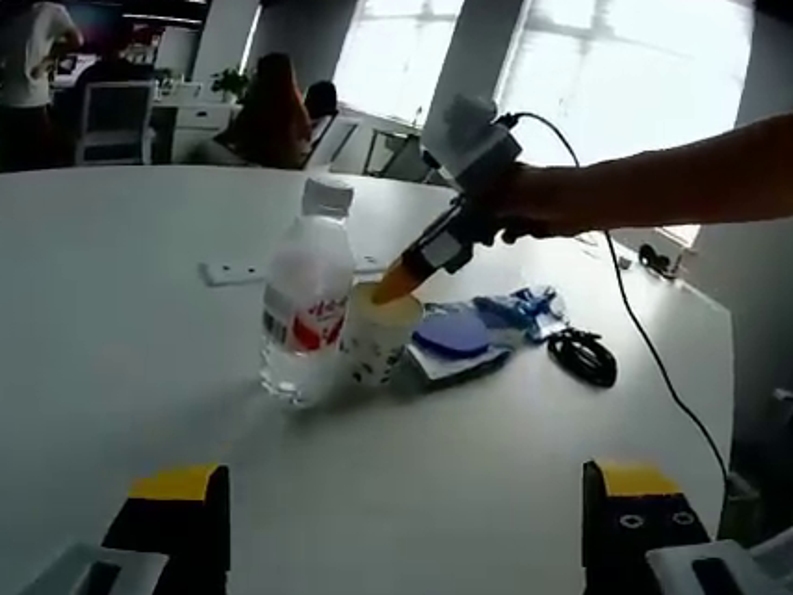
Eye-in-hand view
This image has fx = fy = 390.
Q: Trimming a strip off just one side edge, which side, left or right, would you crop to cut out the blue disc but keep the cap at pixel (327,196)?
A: Right.
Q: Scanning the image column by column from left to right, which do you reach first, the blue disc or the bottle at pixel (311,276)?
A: The bottle.
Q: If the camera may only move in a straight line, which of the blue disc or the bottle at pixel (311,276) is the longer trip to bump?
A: The blue disc.
